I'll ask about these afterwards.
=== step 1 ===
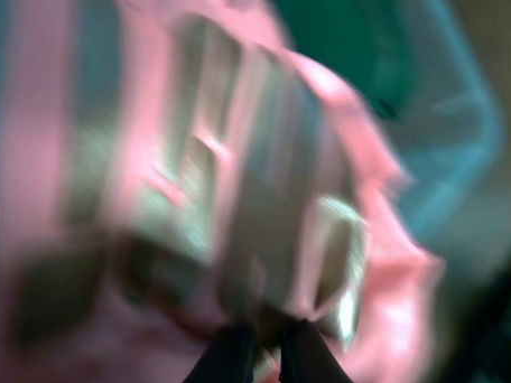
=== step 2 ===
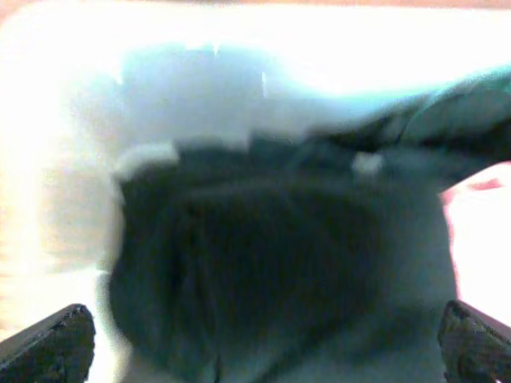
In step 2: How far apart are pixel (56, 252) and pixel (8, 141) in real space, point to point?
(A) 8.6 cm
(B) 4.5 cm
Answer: (A)
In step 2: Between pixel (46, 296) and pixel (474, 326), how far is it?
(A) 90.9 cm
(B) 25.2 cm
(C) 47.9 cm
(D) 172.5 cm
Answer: (B)
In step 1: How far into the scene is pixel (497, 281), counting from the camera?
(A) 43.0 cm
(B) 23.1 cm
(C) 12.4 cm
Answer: (A)
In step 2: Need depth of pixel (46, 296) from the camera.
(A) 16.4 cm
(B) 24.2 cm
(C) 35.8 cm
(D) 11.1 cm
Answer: (B)
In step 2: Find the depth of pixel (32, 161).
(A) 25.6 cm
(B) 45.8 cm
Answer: (A)
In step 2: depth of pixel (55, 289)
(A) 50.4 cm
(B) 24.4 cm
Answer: (B)
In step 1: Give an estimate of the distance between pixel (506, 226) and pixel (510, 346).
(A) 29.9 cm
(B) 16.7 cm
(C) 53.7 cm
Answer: (B)
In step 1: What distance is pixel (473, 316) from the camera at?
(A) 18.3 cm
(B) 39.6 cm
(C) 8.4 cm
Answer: (B)
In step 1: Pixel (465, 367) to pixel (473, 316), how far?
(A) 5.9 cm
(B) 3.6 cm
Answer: (A)
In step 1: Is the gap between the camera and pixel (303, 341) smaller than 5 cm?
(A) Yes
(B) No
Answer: (B)
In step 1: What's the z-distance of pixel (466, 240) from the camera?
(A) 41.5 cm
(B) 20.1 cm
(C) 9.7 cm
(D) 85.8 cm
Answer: (A)
